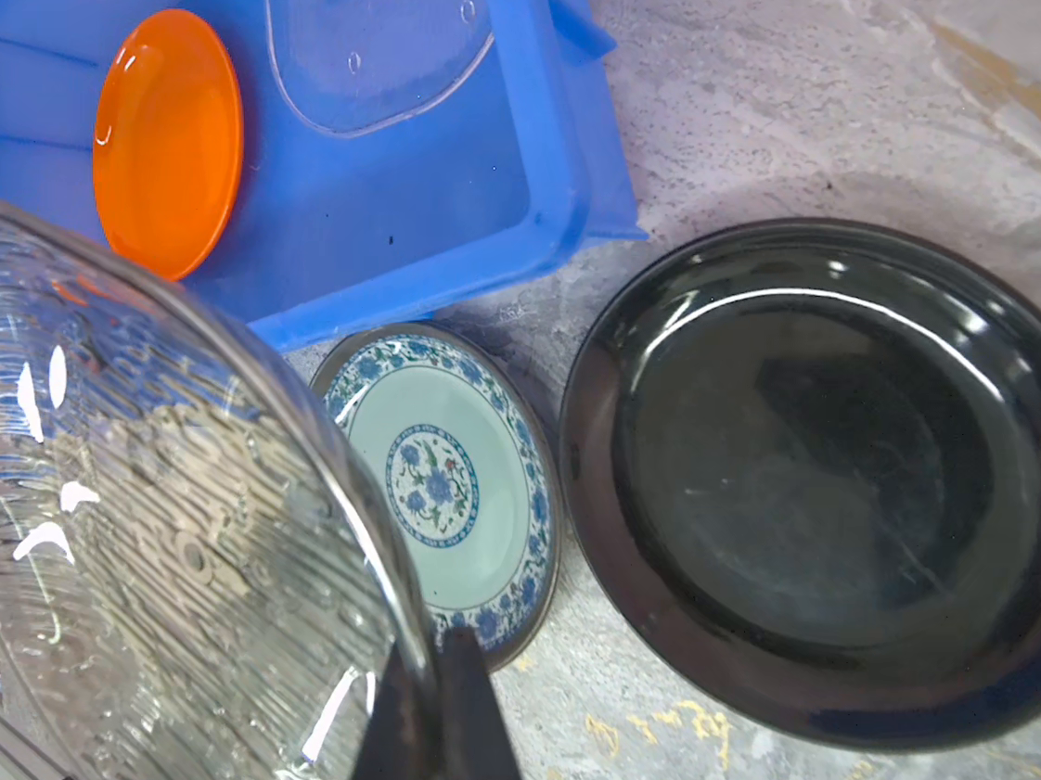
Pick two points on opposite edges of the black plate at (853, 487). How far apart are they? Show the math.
Actual span ≈ 14.7 cm
Edge pixels: (700, 686), (1002, 283)
Span in the image = √((1002 - 700)² + (686 - 283)²) = 504 px
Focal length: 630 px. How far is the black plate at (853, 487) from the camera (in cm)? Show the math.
Distance = focal length × actual span / span in the image = 630 × 14.7 / 504 = 18.4 cm
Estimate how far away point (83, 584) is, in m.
0.169
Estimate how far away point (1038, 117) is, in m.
0.170
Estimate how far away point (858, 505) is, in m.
0.196
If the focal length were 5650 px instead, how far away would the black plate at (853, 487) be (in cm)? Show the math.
Distance = focal length × actual span / span in the image = 5650 × 14.7 / 504 = 164.8 cm
